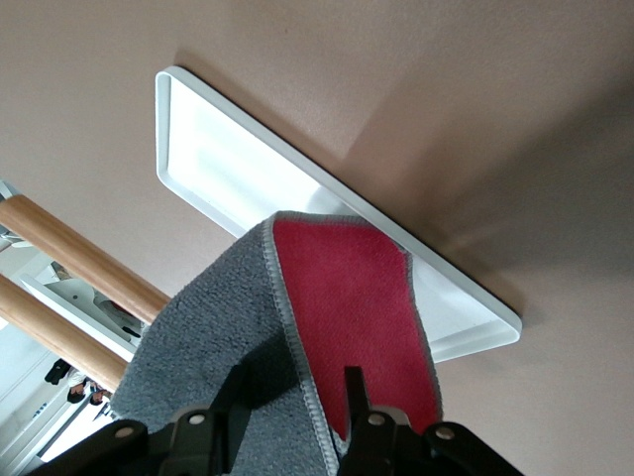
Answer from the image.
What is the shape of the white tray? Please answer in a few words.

Rectangular with rounded corners

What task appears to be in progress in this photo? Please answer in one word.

Wiping

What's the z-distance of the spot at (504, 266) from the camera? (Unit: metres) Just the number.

0.187

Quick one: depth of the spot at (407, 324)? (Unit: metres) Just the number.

0.192

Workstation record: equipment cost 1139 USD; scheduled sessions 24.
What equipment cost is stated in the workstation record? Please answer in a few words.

1139 USD

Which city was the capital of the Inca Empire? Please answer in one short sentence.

The capital of the Inca Empire was Cusco.

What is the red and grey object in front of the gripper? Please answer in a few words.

A folded cloth

